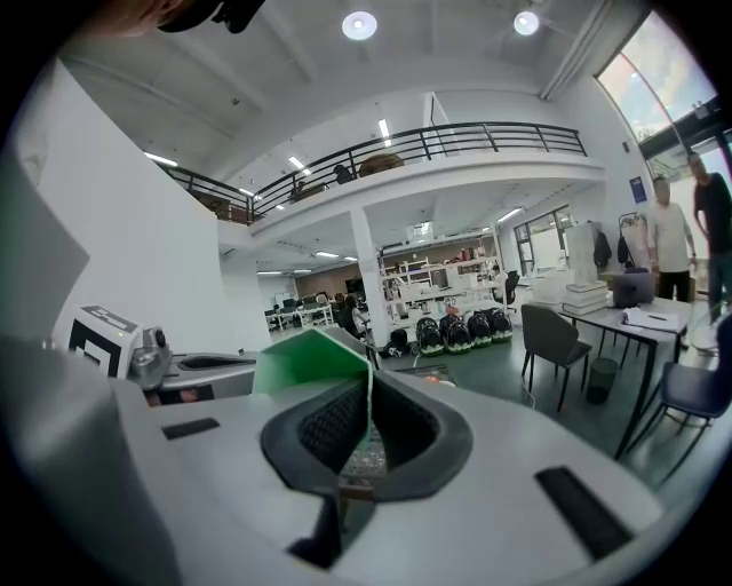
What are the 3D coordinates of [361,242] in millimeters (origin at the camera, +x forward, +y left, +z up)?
(2685, 148, 722)

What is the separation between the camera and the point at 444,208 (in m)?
3.72

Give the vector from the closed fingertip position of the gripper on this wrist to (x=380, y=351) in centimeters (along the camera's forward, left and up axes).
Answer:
(233.0, -13.9, -89.3)

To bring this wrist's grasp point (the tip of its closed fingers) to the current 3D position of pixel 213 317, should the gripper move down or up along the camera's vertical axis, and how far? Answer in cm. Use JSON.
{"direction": "down", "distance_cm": 19.0}

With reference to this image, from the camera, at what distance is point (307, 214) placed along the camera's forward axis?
2867 millimetres

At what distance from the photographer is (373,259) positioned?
267.2 cm

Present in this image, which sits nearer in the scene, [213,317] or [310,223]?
[213,317]

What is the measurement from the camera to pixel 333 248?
215.37 inches

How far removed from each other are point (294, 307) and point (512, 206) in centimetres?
810.7

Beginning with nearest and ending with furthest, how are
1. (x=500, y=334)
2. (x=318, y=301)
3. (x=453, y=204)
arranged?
1. (x=500, y=334)
2. (x=453, y=204)
3. (x=318, y=301)

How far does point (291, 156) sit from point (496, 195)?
6.16 m

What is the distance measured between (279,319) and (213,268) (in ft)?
19.41

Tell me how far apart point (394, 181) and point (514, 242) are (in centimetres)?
585.5

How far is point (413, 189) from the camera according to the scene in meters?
2.40

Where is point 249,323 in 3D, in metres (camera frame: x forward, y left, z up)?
(4.086, 3.307, -0.978)

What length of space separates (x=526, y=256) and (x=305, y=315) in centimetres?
875.2

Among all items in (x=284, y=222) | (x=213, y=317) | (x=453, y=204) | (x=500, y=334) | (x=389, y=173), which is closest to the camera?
(x=213, y=317)

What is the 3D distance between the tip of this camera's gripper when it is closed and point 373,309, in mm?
2666

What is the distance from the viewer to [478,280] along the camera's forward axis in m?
2.49

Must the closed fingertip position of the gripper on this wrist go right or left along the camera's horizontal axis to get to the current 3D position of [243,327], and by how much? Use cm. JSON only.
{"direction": "left", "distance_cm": 335.1}

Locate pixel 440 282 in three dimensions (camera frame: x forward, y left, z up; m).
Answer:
(6.982, -2.936, 0.225)

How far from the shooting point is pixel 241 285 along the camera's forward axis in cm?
408.1

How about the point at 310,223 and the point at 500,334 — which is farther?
the point at 310,223

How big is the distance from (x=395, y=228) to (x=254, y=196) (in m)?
3.75

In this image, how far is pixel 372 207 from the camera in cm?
278.7

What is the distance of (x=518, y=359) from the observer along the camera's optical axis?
148.1 cm
